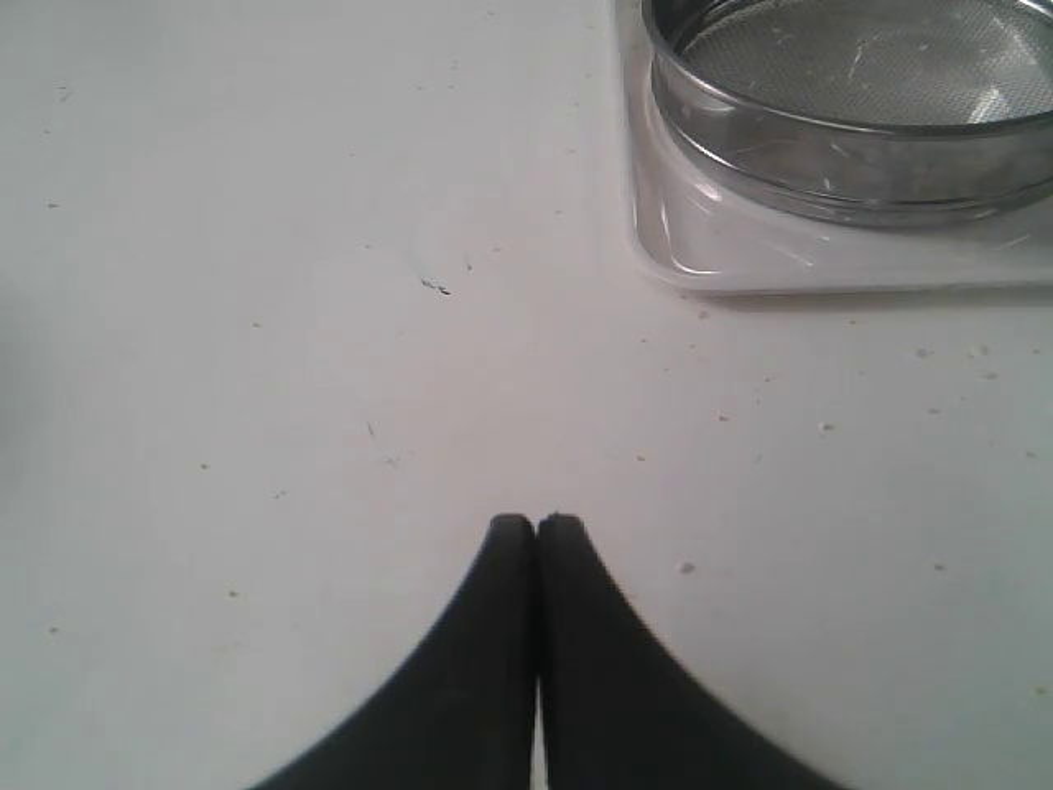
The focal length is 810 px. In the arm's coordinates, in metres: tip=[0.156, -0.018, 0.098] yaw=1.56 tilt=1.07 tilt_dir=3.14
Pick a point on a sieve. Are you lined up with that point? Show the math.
Sieve: at (963, 74)
Where the gripper would land if lowered vertically: (536, 769)
Offset right in the image ≈ 0.199 m
Offset up in the image ≈ 0.290 m
Image right, in the arm's axes = (cos(yaw), sin(yaw)) = (cos(1.56), sin(1.56)) = (0.011, 1.000)
Image up, in the arm's axes = (-sin(yaw), cos(yaw)) = (-1.000, 0.011)
Move = offset right × image right + offset up × image up = 0.199 × (0.011, 1.000) + 0.290 × (-1.000, 0.011) = (-0.288, 0.202) m
New position = tip + move = (0.156, -0.018) + (-0.288, 0.202) = (-0.132, 0.184) m
Distance to move = √((-0.288)² + 0.202²) = 0.352 m
Lined up (within 0.02 m)? 0.352 ≥ 0.02, so no
